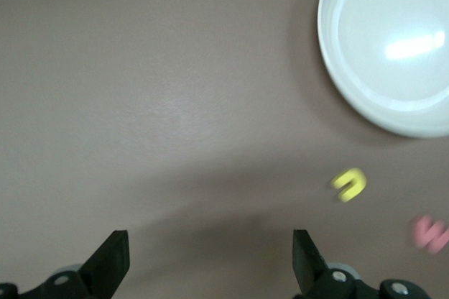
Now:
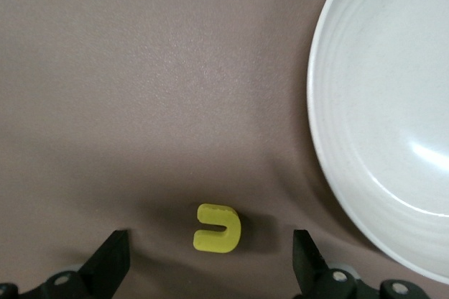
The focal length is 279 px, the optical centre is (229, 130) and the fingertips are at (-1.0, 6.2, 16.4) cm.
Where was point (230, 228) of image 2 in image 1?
[356, 179]
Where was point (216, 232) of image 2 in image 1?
[350, 185]
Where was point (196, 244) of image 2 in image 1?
[346, 198]
